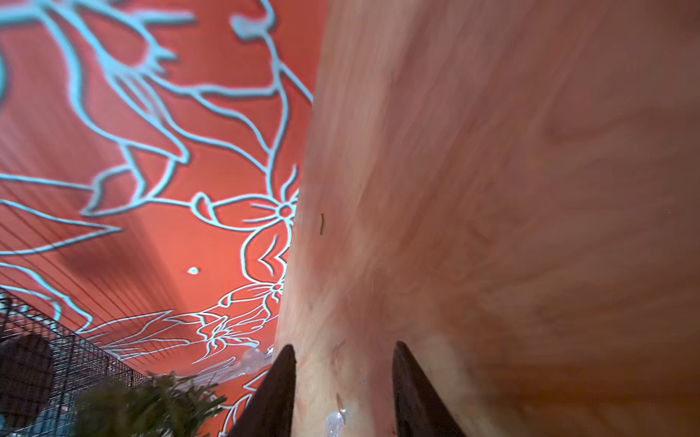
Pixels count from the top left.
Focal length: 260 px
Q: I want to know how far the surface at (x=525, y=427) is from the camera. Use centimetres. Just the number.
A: 7.7
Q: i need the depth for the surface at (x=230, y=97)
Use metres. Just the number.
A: 0.219
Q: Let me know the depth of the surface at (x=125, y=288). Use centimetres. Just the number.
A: 36.7
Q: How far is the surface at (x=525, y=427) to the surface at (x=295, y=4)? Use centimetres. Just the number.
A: 24.7
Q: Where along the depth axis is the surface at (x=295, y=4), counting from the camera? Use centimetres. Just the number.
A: 18.4
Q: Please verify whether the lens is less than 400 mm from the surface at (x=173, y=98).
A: yes
